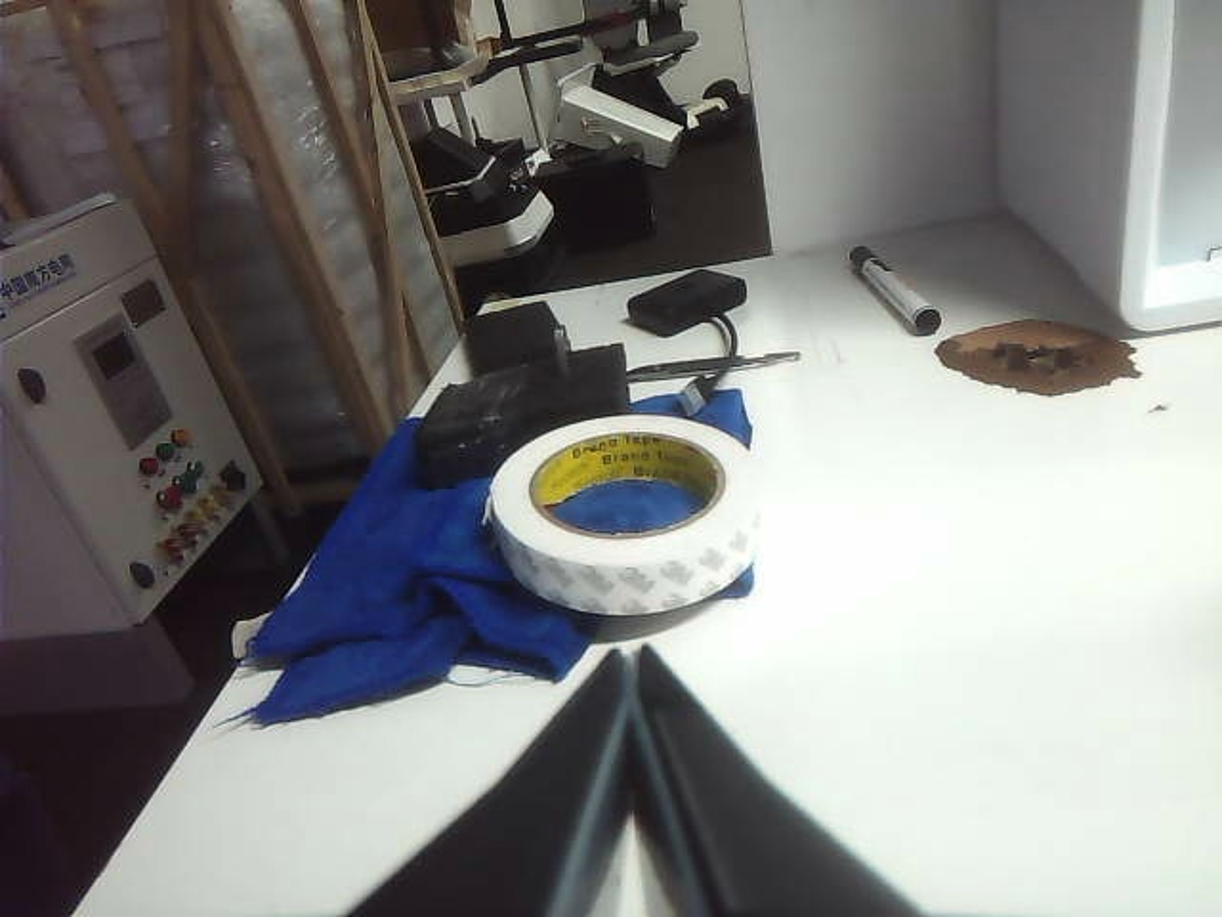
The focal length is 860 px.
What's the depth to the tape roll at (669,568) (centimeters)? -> 33 centimeters
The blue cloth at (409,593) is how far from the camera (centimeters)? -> 39 centimeters
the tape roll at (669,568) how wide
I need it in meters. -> 0.11 meters
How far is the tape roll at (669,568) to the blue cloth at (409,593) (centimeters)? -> 13 centimeters
